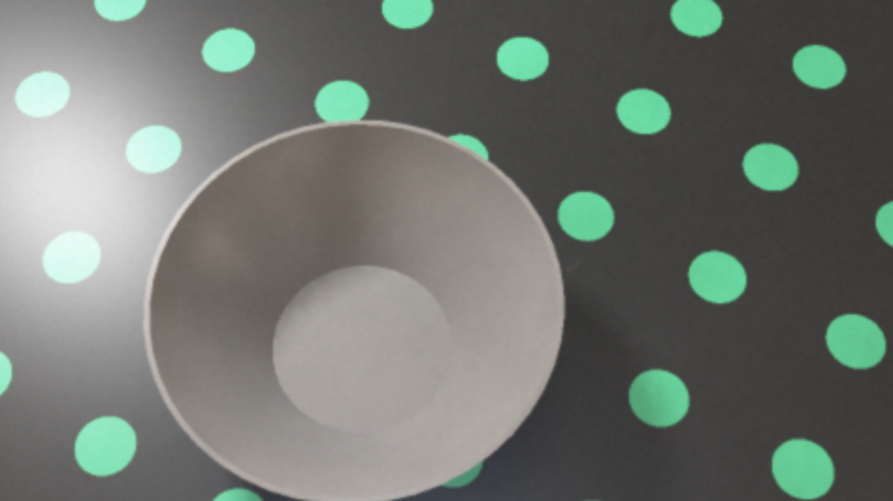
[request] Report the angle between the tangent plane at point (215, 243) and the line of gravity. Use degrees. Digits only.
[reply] 37
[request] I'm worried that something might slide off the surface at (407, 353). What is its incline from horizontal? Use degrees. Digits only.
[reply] 0
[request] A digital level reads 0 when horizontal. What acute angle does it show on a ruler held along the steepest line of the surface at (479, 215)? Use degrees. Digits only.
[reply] 53
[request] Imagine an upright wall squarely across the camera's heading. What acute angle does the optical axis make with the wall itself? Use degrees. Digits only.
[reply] 27
